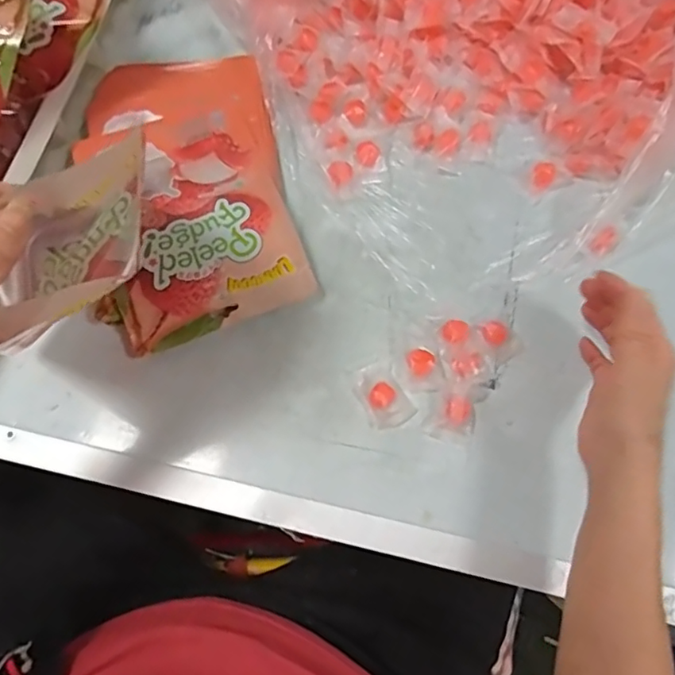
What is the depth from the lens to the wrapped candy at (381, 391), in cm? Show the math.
Edge pixels: (364, 367), (400, 425)
Real size across the view ≈ 5.4 cm
Size in pixels = √((400 − 364)² + (425 − 367)²) = 68 px
Focal length ≈ 550 px
Distance = focal length × real size / size in pixels = 550 × 5.4 / 68 = 43.7 cm
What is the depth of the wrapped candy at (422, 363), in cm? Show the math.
Edge pixels: (418, 336), (418, 392)
Real size across the view ≈ 4.5 cm
Size in pixels = 392 − 336 = 56 px
Distance = focal length × real size / size in pixels = 550 × 4.5 / 56 = 44.2 cm
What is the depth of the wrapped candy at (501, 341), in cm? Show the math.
Edge pixels: (484, 322), (506, 364)
Real size across the view ≈ 3.9 cm
Size in pixels = √((506 − 484)² + (364 − 322)²) = 47 px
Distance = focal length × real size / size in pixels = 550 × 3.9 / 47 = 45.6 cm
